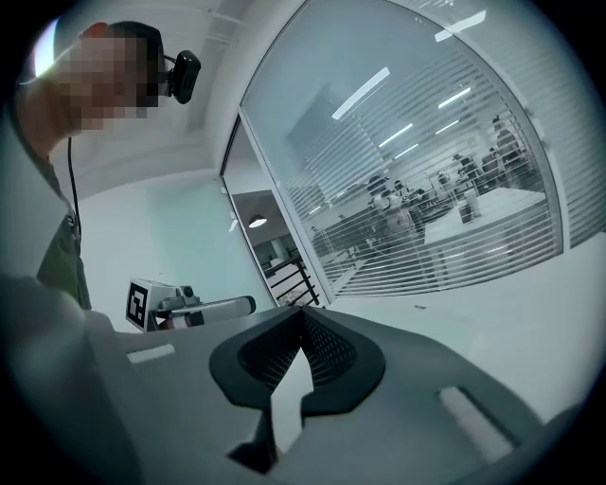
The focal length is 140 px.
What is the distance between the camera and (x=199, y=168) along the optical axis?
4.799 ft

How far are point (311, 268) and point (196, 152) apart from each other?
216.1 cm

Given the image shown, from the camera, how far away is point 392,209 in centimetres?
45.9

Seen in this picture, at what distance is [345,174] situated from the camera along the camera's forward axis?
54.0 centimetres

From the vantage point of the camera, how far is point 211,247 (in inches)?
51.42

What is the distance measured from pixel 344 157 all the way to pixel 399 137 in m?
0.217

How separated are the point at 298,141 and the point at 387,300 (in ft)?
2.710

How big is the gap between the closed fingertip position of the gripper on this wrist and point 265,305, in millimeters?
1548

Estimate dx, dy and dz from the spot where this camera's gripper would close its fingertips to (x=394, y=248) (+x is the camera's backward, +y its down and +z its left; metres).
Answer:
(-0.387, -0.011, -0.346)

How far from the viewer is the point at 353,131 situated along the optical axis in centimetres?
44.8

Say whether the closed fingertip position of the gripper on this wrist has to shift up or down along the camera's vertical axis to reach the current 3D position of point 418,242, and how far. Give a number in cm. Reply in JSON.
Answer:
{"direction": "up", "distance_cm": 3.4}

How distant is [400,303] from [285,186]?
2.588 feet

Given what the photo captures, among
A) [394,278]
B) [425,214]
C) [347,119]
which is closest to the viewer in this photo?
[425,214]

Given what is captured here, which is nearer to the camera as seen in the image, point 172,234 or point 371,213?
point 371,213

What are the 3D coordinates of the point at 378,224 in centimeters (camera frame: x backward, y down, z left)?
(-51.2, -5.2, -27.9)

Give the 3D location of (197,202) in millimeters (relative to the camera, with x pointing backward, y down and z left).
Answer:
(-1330, -389, 1185)

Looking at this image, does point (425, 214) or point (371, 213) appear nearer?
point (425, 214)

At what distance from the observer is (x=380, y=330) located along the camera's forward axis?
67 millimetres

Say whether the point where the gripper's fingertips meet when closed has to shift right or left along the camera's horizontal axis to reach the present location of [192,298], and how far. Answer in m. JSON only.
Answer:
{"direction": "left", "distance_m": 0.167}

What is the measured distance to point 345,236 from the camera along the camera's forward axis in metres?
0.635

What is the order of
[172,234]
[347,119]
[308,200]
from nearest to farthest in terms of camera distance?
[347,119]
[308,200]
[172,234]

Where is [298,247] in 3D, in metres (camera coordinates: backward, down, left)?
(-0.845, 0.060, 0.039)

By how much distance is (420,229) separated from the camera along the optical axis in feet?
1.335

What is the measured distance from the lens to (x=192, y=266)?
1145mm

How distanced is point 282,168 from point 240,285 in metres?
1.197

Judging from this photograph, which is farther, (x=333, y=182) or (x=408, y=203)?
(x=333, y=182)

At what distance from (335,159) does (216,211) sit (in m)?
1.430
